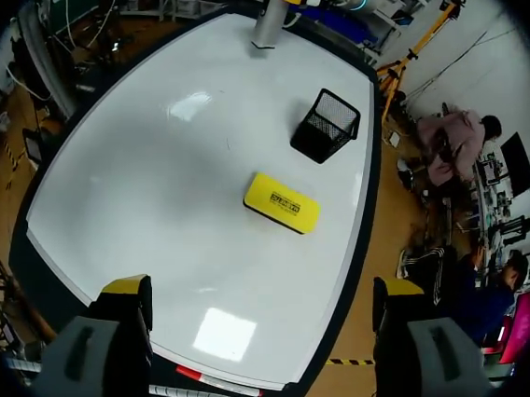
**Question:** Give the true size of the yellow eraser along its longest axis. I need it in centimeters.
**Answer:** 10.8 cm

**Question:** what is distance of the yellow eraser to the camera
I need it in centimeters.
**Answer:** 27.3 cm

